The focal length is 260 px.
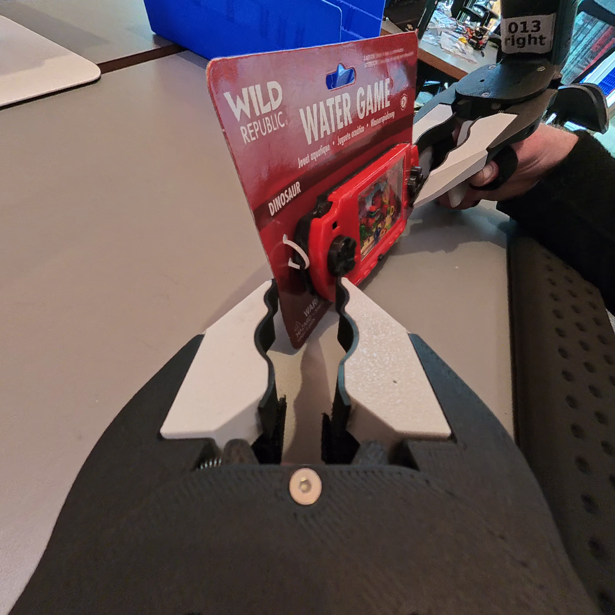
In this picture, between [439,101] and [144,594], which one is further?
[439,101]

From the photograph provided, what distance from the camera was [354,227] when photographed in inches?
6.01

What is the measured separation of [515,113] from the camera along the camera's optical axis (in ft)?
0.679

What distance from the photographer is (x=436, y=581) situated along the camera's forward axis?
3.9 centimetres

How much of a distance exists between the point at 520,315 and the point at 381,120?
21.6cm

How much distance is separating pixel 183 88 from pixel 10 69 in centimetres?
15.5

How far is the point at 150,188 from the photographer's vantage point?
0.222m

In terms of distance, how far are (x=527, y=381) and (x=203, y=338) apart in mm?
244

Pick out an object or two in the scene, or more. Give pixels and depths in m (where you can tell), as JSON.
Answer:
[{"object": "grey table", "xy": [116, 216], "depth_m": 0.199}, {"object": "blue bin", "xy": [266, 23], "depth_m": 0.307}, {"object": "red handheld water-game toy", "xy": [362, 219]}, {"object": "dark red backing card", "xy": [316, 116], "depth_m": 0.122}, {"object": "black perforated mat", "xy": [565, 366], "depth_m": 0.207}]

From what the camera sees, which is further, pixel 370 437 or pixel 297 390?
pixel 297 390

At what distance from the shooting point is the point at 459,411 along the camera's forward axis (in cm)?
6.7

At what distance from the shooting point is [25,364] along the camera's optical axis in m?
0.138

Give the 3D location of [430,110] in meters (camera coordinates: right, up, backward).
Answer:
(0.117, 0.188, -0.246)

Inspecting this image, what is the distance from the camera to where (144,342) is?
158 millimetres

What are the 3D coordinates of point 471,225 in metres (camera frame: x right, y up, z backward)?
(0.202, 0.101, -0.319)

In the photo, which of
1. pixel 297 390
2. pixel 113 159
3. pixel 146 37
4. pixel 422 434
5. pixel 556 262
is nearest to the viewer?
pixel 422 434

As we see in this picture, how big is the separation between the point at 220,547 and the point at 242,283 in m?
0.169

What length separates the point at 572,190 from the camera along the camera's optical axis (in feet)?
0.863
